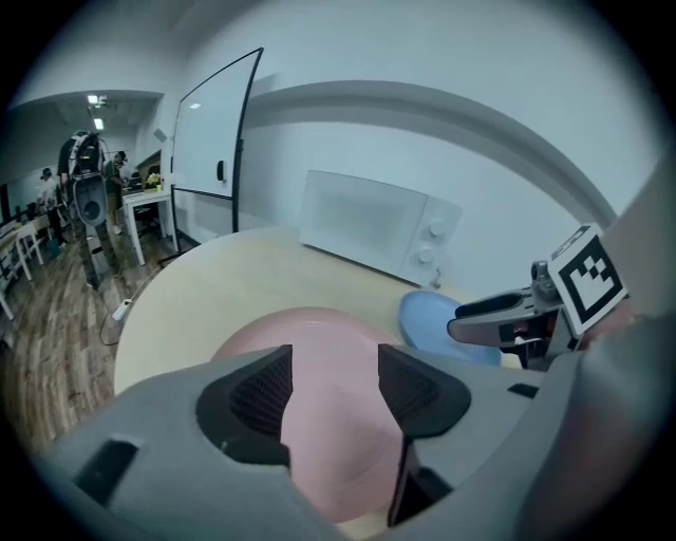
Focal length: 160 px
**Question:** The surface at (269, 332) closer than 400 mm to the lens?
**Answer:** yep

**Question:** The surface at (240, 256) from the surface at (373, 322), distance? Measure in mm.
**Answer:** 393 mm

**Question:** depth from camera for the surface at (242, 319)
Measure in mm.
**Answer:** 239 mm

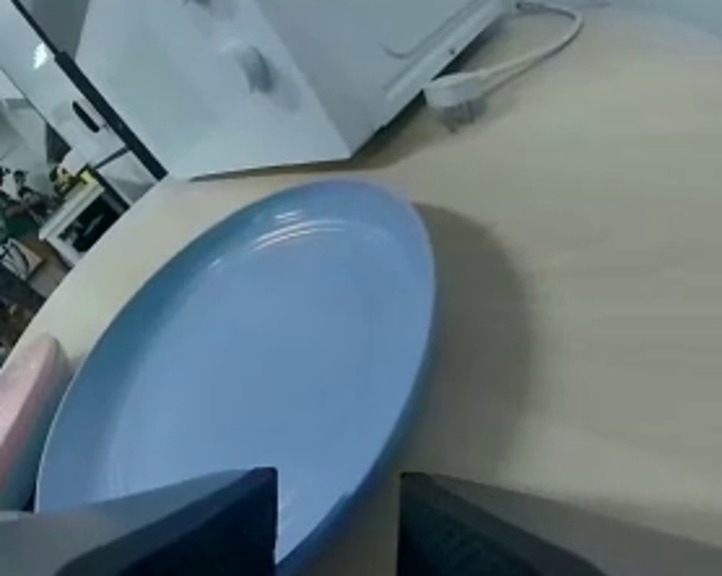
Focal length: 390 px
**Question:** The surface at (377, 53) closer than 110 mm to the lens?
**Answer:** nope

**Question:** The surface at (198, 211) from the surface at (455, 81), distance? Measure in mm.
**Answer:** 335 mm

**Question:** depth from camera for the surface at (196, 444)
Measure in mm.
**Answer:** 156 mm

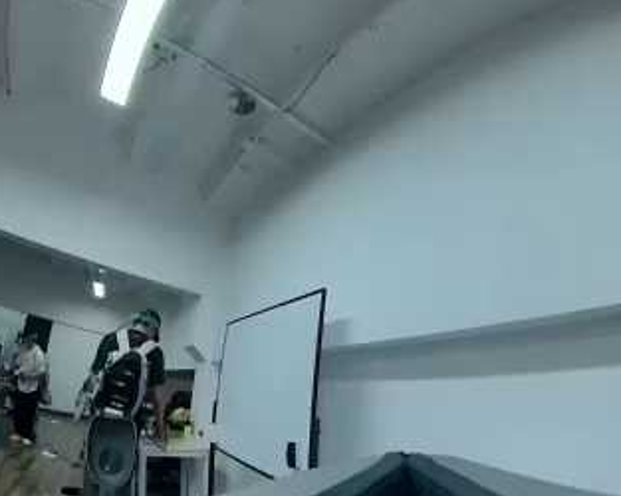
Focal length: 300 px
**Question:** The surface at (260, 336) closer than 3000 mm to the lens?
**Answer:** yep

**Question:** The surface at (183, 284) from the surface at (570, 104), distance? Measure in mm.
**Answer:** 3217 mm

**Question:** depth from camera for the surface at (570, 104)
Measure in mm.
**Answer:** 863 mm

